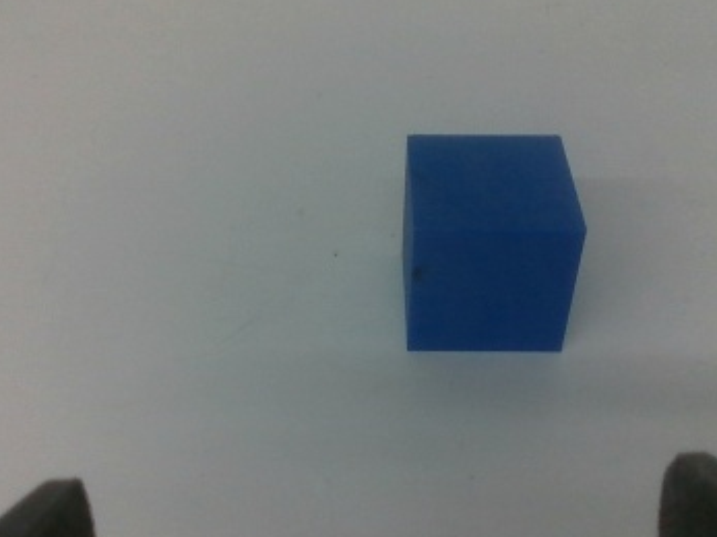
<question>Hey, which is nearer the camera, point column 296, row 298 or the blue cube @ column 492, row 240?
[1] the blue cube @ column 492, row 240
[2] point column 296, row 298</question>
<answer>1</answer>
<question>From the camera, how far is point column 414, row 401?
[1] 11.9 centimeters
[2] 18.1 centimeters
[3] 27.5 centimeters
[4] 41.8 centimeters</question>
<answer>3</answer>
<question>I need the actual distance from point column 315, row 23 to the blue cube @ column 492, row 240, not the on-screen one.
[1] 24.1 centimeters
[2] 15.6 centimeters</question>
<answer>1</answer>
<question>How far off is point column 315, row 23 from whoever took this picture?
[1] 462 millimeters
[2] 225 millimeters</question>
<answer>1</answer>
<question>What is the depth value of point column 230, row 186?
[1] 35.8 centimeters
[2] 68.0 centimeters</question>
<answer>1</answer>
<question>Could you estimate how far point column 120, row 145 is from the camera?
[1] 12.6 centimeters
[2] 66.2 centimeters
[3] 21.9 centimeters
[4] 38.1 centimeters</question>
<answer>4</answer>
